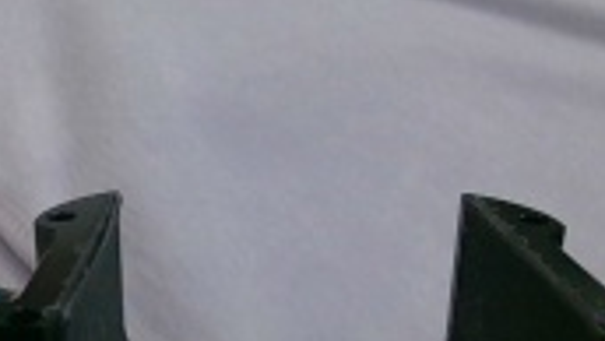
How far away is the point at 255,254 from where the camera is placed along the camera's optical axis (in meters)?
0.179

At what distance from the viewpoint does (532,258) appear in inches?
3.37

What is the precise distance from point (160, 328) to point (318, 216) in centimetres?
6.1

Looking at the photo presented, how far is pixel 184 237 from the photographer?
0.173 m

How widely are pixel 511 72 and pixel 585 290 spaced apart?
0.750ft

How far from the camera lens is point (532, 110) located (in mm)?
281

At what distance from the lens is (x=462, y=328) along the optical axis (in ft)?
0.328

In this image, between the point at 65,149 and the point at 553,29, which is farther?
the point at 553,29

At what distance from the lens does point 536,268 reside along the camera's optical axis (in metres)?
0.084

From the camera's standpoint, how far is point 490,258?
0.094m

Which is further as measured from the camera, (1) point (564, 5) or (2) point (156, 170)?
(1) point (564, 5)

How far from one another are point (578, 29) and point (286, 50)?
0.156 metres

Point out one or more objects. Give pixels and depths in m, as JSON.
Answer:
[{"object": "towel", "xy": [349, 61], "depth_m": 0.263}]

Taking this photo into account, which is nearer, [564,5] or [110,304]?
[110,304]

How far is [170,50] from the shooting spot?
229 mm

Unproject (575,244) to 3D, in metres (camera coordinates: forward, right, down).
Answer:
(0.231, 0.078, 0.022)

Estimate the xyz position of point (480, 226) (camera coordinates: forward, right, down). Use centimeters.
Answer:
(9.8, 2.2, 0.7)

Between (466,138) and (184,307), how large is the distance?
125 millimetres
